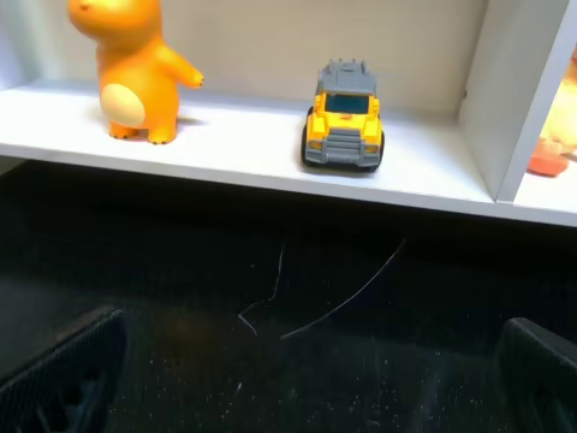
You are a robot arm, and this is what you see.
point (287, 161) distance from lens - 326mm
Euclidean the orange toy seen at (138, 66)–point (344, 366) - 275mm
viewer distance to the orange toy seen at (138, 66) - 309mm
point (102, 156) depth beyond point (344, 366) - 61mm
